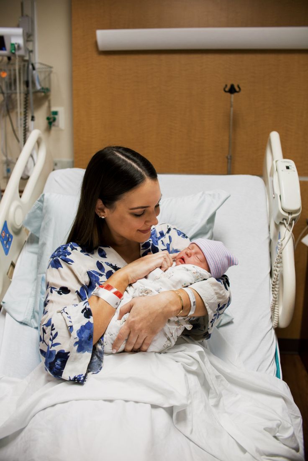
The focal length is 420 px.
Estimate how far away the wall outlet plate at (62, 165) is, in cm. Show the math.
Endpoints: (53, 165), (73, 163)
Physical span ≈ 15.1 cm
Span in the image = sqrt((73 - 53)^2 + (165 - 163)^2) = 20 px
Depth = focal length * physical span / span in the image = 420 * 15.1 / 20 = 317.1 cm
